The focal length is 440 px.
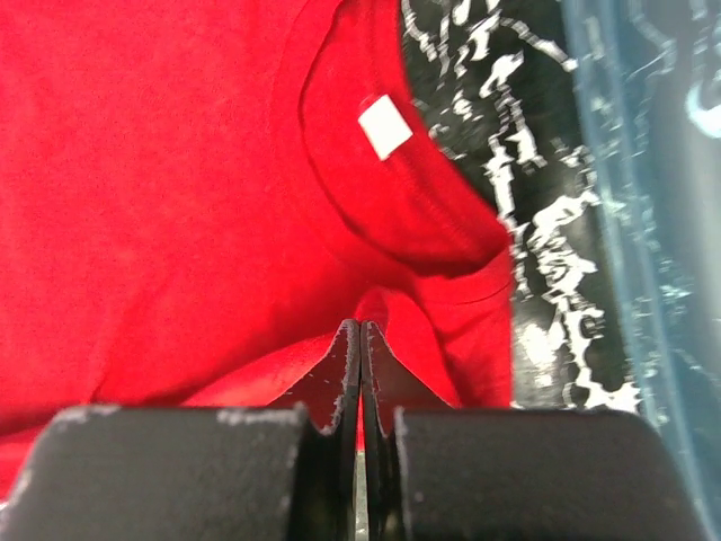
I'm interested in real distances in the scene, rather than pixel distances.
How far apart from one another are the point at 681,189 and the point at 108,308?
38.1cm

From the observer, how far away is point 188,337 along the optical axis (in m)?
0.33

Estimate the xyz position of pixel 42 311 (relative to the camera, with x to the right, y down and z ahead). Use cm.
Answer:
(-26.5, 3.0, 35.9)

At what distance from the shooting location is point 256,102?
26.0 centimetres

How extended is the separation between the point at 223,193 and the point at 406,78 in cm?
13.4

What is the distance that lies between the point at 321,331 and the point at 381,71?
0.528ft

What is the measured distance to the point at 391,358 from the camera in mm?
109

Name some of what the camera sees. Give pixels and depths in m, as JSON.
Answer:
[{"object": "tub wall", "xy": [642, 169], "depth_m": 0.211}, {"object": "label", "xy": [385, 125], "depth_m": 0.240}]

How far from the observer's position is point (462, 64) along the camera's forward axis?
223 mm

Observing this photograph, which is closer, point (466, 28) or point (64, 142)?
point (466, 28)

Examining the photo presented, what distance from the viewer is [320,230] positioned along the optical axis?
10.63 inches

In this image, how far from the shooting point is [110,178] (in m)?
0.30

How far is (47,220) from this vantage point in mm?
334

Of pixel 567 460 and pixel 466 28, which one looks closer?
pixel 567 460

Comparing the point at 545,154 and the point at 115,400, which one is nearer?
the point at 545,154

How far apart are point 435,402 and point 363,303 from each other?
7.41 inches

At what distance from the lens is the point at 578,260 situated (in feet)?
0.76

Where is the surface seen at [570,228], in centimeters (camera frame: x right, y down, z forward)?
(10.7, -2.5, 22.9)
